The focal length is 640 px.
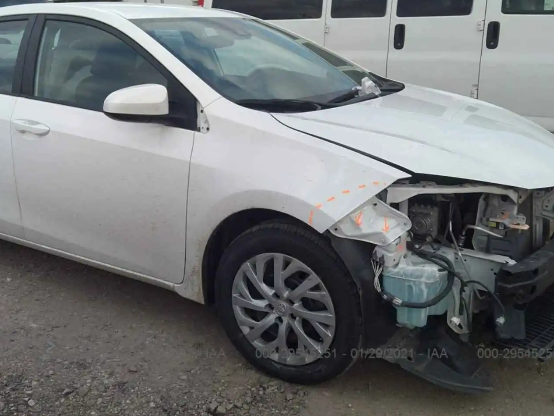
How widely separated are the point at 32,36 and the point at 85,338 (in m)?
1.74

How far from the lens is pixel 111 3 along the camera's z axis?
375 cm

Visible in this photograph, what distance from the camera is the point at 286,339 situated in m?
2.87

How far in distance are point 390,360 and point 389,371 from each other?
390 millimetres

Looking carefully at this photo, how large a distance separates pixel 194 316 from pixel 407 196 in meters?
1.53

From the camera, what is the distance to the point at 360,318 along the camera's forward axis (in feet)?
8.74

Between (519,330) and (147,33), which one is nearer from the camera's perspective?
(519,330)

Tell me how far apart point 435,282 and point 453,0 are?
409 centimetres

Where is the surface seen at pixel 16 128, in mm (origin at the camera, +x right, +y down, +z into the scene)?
(-1447, -443, 3503)

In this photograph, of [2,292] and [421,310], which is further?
[2,292]

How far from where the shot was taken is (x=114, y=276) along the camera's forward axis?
4.10 m

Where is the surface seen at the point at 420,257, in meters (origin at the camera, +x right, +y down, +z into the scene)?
(0.59, 0.20, 2.71)

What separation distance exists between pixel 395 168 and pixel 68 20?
2.06 meters

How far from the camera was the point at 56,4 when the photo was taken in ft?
12.2

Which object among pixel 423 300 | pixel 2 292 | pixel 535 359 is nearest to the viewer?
pixel 423 300

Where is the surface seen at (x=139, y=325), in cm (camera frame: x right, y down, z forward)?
(-75, 64, 351)

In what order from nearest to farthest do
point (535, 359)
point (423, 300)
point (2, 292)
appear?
1. point (423, 300)
2. point (535, 359)
3. point (2, 292)

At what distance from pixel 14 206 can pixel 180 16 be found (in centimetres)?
145

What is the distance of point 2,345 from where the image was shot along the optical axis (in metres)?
3.27

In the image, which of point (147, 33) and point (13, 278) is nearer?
point (147, 33)

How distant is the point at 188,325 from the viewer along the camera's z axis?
3.51 m

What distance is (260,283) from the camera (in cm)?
286

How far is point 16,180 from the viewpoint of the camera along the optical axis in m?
3.57
